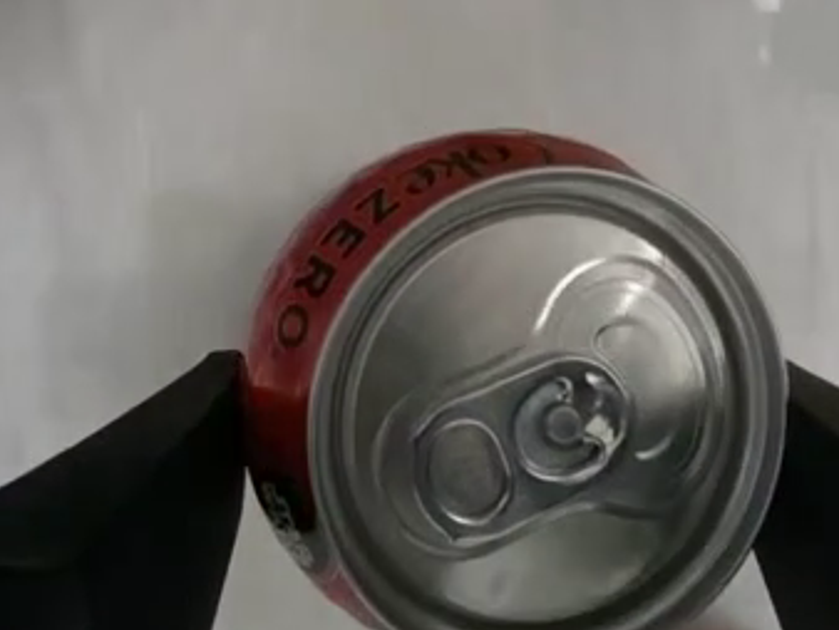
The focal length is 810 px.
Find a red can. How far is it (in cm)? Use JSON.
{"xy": [517, 400], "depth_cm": 8.5}
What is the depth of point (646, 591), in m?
0.086
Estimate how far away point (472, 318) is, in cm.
8.5
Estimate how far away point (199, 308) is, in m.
0.192
